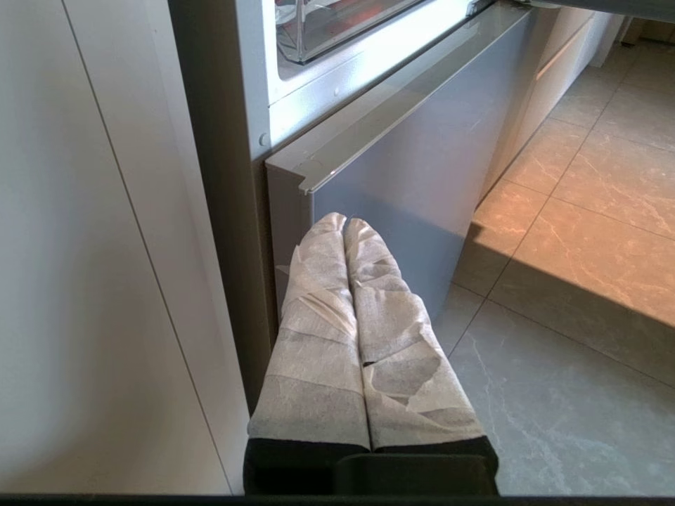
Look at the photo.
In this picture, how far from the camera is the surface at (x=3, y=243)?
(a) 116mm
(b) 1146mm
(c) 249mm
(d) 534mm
c
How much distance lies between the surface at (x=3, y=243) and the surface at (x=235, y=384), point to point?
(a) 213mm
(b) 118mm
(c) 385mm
c
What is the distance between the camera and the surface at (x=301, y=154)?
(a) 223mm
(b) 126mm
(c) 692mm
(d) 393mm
d
